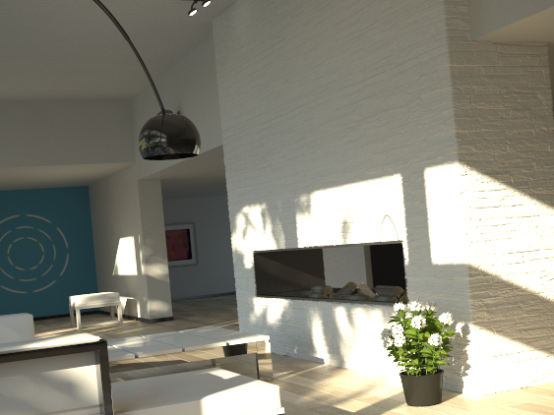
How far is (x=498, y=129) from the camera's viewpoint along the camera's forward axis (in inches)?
192

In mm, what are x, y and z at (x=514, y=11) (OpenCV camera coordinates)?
(1216, -1005, 4489)

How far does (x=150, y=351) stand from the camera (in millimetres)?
5641

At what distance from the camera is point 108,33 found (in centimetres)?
841

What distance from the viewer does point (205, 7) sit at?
7772 millimetres

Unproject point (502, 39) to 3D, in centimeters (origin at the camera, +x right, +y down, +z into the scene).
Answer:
(126, -94, 488)

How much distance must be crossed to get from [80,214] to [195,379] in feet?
38.1

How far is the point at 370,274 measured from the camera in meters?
10.2

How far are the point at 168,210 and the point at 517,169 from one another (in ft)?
40.5

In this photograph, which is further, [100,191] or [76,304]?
[100,191]

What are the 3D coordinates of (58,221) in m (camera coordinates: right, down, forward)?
(-3.69, 0.25, 14.88)

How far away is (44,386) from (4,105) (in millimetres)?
8884

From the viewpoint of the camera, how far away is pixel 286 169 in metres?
6.89

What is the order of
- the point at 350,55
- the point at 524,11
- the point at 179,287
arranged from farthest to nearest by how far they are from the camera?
the point at 179,287 → the point at 350,55 → the point at 524,11

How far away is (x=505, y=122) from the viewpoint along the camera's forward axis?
193 inches

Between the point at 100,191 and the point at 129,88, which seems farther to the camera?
the point at 100,191

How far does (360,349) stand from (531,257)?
1513 millimetres

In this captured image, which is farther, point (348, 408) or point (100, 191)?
point (100, 191)

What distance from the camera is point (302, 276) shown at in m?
7.87

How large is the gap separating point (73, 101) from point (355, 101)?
6755 mm

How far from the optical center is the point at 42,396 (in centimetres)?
309

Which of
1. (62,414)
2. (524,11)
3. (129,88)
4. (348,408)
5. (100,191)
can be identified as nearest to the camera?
(62,414)

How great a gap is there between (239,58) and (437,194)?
127 inches
